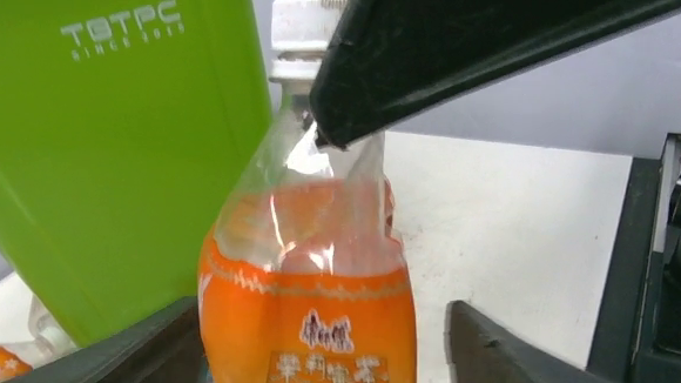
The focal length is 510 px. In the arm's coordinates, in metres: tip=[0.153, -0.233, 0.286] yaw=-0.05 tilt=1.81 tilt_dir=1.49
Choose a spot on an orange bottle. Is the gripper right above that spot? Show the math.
Orange bottle: pixel (308, 321)
Spot straight below the gripper: (323, 308)
Error right in the image: about 0.005 m, ignoring height (the point only appears left of the landing spot because of the viewpoint)
Error up in the image: about -0.042 m
Image right, in the arm's axes = (cos(yaw), sin(yaw)) = (cos(-0.05), sin(-0.05)) = (0.999, -0.050)
Image up, in the arm's axes = (-sin(yaw), cos(yaw)) = (0.050, 0.999)
Move = error right * image right + error up * image up = 0.005 * (0.999, -0.050) + (-0.042) * (0.050, 0.999) = (0.003, -0.042) m
New position = tip + move = (0.153, -0.233) + (0.003, -0.042) = (0.156, -0.275) m
Distance to move = sqrt(0.003^2 + (-0.042)^2) = 0.042 m
Lined up (within 0.02 m)? 0.042 >= 0.02, so no
